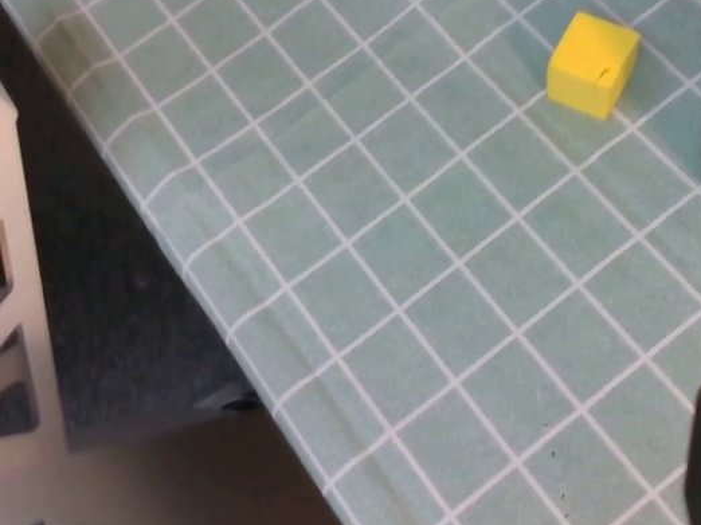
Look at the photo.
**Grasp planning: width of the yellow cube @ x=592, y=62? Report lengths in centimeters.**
About 4.4 cm across.

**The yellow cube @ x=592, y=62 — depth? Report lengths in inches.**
That's 17.2 in.

